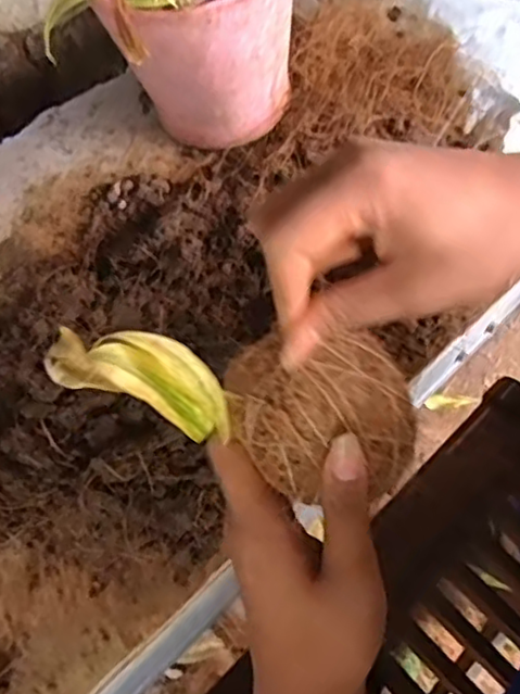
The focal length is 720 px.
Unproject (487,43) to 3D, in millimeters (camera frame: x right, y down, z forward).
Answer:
(182, -242, 569)

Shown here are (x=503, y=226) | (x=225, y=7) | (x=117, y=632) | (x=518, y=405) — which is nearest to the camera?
(x=503, y=226)

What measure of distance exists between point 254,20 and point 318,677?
401 mm

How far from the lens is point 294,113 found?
0.58 m

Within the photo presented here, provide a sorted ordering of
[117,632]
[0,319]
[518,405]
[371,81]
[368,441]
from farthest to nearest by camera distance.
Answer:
[518,405], [371,81], [0,319], [117,632], [368,441]

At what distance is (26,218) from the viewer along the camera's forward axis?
56.2 cm

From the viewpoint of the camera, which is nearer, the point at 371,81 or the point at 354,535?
the point at 354,535

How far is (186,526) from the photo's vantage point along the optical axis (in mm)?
422

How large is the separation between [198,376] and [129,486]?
15.0 cm

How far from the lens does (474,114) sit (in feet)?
1.86

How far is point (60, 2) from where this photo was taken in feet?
1.58

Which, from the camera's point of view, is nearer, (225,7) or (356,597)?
(356,597)

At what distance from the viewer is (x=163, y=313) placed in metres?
0.47

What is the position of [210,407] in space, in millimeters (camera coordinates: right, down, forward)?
(-21, 26, 308)

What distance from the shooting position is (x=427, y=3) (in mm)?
599

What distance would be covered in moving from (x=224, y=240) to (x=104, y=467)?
18.3 centimetres

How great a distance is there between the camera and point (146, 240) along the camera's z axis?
513 millimetres

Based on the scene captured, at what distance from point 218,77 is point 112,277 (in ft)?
0.53

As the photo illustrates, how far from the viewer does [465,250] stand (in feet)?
0.93

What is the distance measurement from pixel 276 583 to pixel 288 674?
0.05 m

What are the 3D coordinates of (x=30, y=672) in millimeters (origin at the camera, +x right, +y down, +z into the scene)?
(-125, 178, 398)

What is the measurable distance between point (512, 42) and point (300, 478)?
1.437 feet

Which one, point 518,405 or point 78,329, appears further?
point 518,405
